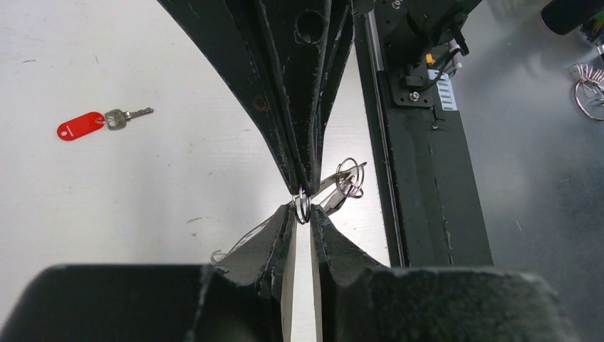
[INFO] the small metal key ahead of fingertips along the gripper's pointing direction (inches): 7.8
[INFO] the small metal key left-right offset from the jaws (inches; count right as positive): -8.6
